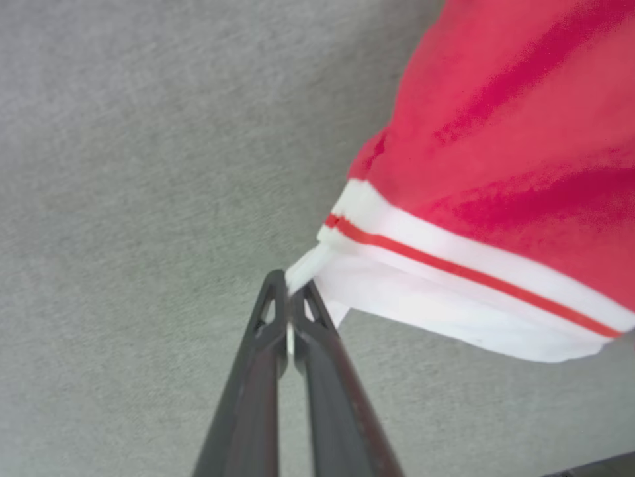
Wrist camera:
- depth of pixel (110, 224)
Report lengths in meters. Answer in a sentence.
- Seen from the camera, pixel (110, 224) lies at a depth of 0.133m.
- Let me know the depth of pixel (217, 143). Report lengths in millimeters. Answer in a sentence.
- In this image, the depth of pixel (217, 143) is roughly 124mm.
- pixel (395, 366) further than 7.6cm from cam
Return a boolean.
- True
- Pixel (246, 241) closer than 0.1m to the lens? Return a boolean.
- False
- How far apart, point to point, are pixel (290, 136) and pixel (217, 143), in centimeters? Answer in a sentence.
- Taking depth into account, pixel (290, 136) and pixel (217, 143) are 2.9cm apart.
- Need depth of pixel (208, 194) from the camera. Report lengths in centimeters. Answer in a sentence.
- The camera sees pixel (208, 194) at a depth of 13.0cm.
